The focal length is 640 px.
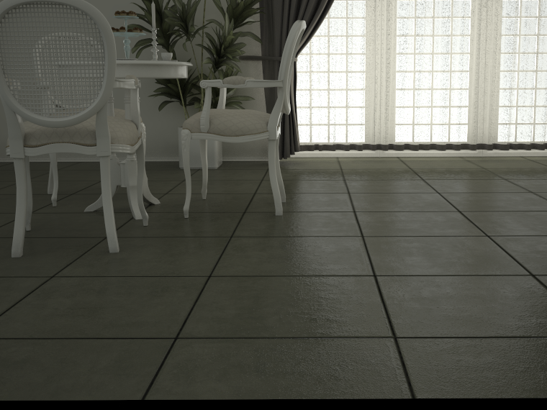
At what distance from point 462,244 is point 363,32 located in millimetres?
3299

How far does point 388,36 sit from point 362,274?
12.3 ft

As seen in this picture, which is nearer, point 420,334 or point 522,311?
point 420,334

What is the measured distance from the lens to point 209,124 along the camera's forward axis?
3.34 meters

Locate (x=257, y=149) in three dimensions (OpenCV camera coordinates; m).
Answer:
(-0.15, -0.52, 5.97)

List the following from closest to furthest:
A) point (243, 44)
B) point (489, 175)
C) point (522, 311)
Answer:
point (522, 311) < point (489, 175) < point (243, 44)

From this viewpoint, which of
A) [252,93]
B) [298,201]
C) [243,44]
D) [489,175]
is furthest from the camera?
[252,93]

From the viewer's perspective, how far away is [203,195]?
3.98 m

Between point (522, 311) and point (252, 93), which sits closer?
point (522, 311)

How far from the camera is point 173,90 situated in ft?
18.1

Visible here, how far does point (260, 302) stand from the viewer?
6.91 ft

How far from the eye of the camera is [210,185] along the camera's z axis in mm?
4523

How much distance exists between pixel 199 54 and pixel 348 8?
142cm

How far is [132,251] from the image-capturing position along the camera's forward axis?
109 inches

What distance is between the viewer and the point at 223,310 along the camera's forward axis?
2039mm

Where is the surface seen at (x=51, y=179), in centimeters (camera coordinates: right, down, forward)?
(-145, -17, 426)

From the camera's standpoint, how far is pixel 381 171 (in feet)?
16.9

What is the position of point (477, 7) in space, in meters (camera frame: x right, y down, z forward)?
(1.82, -1.77, 5.51)

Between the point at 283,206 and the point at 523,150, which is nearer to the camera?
the point at 283,206

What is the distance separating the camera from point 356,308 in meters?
2.02

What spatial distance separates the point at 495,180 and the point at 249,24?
2.53 meters

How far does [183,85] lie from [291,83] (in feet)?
3.10

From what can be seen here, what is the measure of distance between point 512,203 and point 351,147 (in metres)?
2.36
